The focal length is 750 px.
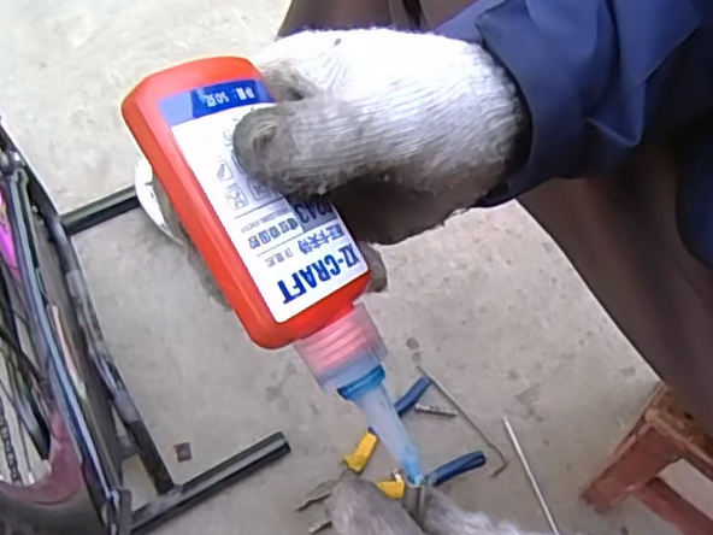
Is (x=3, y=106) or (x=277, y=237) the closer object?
(x=277, y=237)

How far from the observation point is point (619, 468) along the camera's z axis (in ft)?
2.142

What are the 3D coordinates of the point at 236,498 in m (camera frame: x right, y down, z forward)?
(-0.123, 0.237, 0.769)

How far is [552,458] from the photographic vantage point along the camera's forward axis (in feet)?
2.569

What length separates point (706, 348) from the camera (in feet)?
1.431

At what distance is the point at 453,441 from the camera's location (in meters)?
0.788

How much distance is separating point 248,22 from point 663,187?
0.765m

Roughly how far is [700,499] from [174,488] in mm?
528

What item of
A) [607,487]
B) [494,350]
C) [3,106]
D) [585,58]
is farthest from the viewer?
[3,106]

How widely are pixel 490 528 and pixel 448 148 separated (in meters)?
0.133

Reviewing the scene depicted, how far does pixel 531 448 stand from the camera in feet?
2.586

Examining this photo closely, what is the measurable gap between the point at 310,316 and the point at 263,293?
0.66 inches

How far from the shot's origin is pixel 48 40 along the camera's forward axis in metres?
1.029

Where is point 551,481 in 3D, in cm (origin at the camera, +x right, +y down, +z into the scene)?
(20.0, 22.0, 76.9)

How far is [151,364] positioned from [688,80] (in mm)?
643

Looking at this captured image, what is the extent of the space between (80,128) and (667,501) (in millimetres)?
802

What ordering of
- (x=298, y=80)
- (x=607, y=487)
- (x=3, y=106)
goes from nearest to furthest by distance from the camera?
(x=298, y=80)
(x=607, y=487)
(x=3, y=106)

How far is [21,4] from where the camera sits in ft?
3.462

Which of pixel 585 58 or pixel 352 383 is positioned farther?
pixel 585 58

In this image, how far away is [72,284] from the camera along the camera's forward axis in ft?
2.683

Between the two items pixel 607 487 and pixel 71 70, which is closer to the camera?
pixel 607 487

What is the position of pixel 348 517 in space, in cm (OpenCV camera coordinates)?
(-0.3, 8.4, 25.2)

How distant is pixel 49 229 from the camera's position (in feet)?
2.824
